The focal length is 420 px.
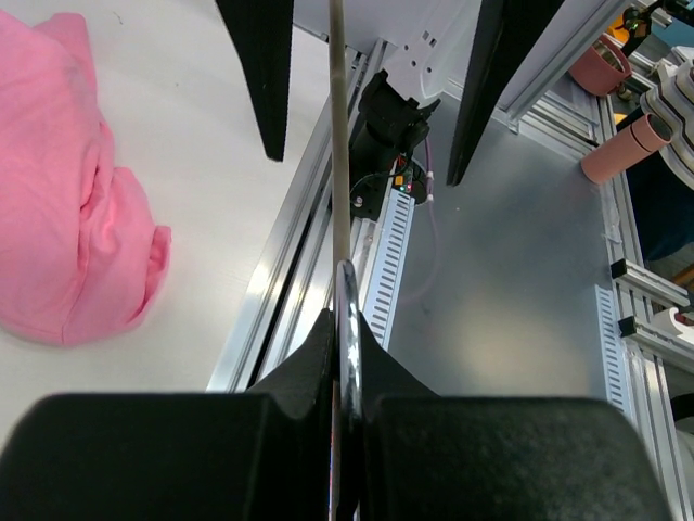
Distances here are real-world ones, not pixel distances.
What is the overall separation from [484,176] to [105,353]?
595 millimetres

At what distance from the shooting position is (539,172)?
0.768 meters

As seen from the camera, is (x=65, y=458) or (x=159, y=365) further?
(x=159, y=365)

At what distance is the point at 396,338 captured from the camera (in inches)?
19.66

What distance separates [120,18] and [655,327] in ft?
2.967

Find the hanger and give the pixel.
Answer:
[337,130]

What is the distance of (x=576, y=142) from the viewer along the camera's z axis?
2.852ft

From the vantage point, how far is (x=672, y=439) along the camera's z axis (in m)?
0.592

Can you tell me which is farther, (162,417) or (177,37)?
(177,37)

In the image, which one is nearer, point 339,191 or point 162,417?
point 162,417

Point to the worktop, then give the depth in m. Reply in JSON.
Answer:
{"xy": [184, 130], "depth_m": 0.523}

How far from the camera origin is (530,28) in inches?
4.53

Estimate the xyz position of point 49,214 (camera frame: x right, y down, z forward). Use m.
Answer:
(-0.265, -0.044, 0.371)

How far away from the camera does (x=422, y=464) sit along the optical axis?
30 mm

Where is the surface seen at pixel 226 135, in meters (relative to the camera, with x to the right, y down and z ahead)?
(-0.158, -0.167, 0.544)

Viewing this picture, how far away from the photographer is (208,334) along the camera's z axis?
42.2 cm

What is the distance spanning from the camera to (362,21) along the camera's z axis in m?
0.753

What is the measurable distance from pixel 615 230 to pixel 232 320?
70.9cm

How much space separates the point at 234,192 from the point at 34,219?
20.5cm
